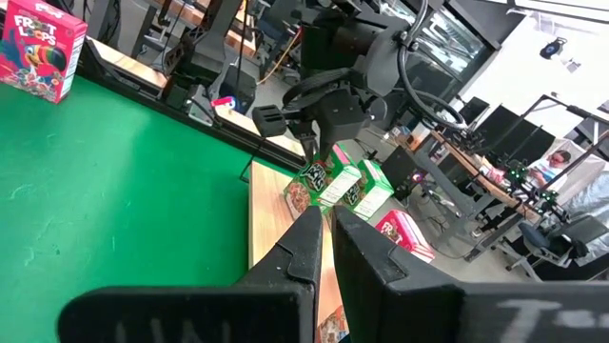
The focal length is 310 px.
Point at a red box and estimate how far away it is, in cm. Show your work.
Location: (396, 225)
Endpoints: (385, 216), (432, 251)
Apparent span = √((432 − 385)² + (251 − 216)²) = 59 px
Physical span ≈ 7.6 cm
Depth = focal length × physical span ÷ apparent span = 310 × 7.6 ÷ 59 = 39.9 cm
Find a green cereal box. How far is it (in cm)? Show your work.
Location: (322, 182)
Endpoints: (291, 213), (349, 156)
Apparent span = √((349 − 291)² + (213 − 156)²) = 81 px
Physical span ≈ 13.5 cm
Depth = focal length × physical span ÷ apparent span = 310 × 13.5 ÷ 81 = 51.7 cm
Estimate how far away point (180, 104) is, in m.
0.61
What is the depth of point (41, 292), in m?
0.27
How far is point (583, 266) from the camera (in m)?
3.22
